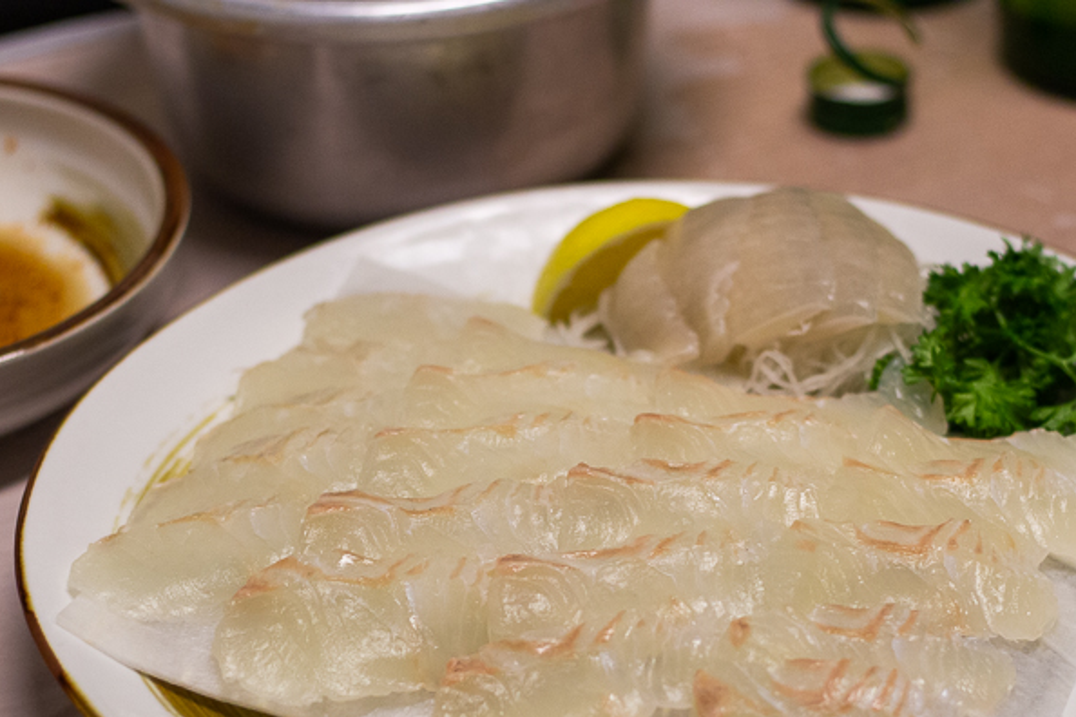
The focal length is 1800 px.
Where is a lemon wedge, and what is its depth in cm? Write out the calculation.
Position in the image: (598, 254)
Opposite edges: (535, 310), (671, 200)
Size in pixels = √((671 - 535)² + (310 - 200)²) = 175 px
Actual size ≈ 5.1 cm
Distance from the camera = focal length × actual size / size in pixels = 1800 × 5.1 / 175 = 52.5 cm
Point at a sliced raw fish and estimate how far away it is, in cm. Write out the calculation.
Position in the image: (185, 560)
Opposite edges: (71, 591), (299, 527)
Size in pixels = √((299 - 71)² + (591 - 527)²) = 237 px
Actual size ≈ 5.5 cm
Distance from the camera = focal length × actual size / size in pixels = 1800 × 5.5 / 237 = 41.8 cm
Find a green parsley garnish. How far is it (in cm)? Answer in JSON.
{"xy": [1022, 350], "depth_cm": 47.0}
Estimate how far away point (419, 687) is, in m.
0.394
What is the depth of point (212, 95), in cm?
55.6
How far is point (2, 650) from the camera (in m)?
0.452
